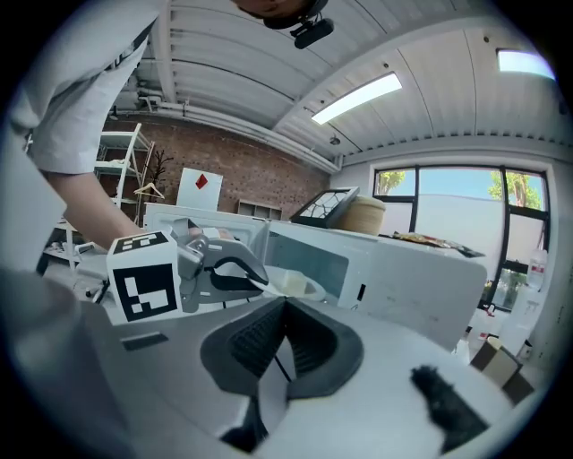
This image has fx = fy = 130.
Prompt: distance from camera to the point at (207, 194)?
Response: By my estimate, the point at (207, 194) is 1.56 m from the camera.

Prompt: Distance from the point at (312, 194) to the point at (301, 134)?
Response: The point at (301, 134) and the point at (312, 194) sit about 1.34 m from each other.

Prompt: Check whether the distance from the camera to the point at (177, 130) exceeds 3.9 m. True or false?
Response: False.

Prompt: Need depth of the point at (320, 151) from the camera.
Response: The image puts the point at (320, 151) at a depth of 2.92 m.

